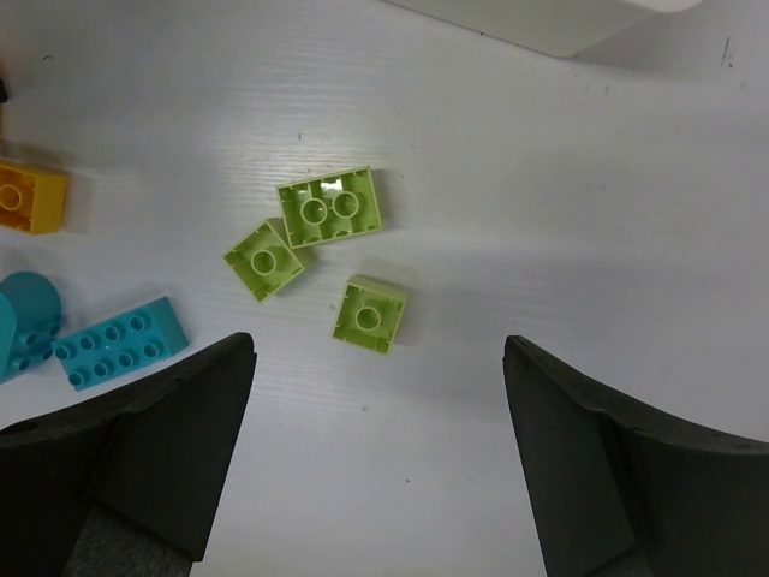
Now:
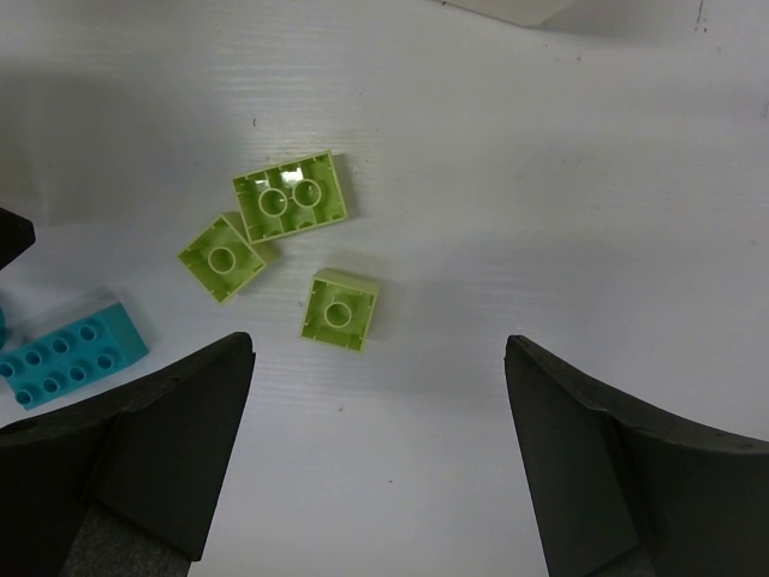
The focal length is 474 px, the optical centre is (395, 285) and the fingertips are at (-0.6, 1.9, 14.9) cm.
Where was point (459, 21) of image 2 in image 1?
[495, 50]
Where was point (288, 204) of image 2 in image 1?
[328, 214]
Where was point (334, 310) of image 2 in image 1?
[365, 315]
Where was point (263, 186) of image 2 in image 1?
[305, 196]
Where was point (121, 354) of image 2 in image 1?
[165, 344]
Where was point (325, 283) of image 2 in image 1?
[357, 288]
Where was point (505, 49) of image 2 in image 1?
[537, 78]
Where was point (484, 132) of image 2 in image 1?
[513, 154]
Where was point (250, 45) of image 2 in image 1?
[301, 65]
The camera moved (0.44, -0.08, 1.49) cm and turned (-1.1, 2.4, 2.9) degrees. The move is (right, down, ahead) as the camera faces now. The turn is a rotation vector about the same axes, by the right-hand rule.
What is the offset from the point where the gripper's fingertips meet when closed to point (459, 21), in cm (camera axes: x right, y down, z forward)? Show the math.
In image 1: (495, 50)
Lens distortion: small
Without the rotation = (495, 50) rotated by (1.1, -2.4, -2.9) degrees = (463, 36)
Parallax in y = 36 - 21 = 15 px
Pixels from centre = 36 - 285 = -249 px
Depth = (focal length * move down - pixels from centre * move ahead) / parallax = (474 * (-0.08) - (-249) * 1.49) / 15 = (-37.92 - (-371.01)) / 15 = 333.09 / 15 = 22.2 cm
Right of the camera ≈ 3.1 cm
Down from the camera ≈ -12.5 cm
Offset = (right, down, depth) - fingertips = (3.1, -12.5, 22.2) - (-0.6, 1.9, 14.9) = (3.7, -14.4, 7.3) cm
If I closed now, would that point be between the fingertips? no
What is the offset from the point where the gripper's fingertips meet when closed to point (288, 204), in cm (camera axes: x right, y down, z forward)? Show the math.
In image 1: (328, 214)
Lens distortion: small
Without the rotation = (328, 214) rotated by (1.1, -2.4, -2.9) degrees = (304, 208)
Parallax in x = 304 - 288 = 16 px
Pixels from centre = 304 - 395 = -91 px
Depth = (focal length * move right - pixels from centre * move ahead) / parallax = (474 * 0.44 - (-91) * 1.49) / 16 = (208.56 - (-135.59)) / 16 = 344.15 / 16 = 21.5 cm
Right of the camera = (x - centre x) * depth / focal length = (288 - 395) * 21.5 / 474 = -4.9 cm
Down from the camera = (y - centre y) * depth / focal length = (204 - 285) * 21.5 / 474 = -3.7 cm
Offset = (right, down, depth) - fingertips = (-4.9, -3.7, 21.5) - (-0.6, 1.9, 14.9) = (-4.3, -5.6, 6.6) cm
If I closed now, would that point be between the fingertips? no
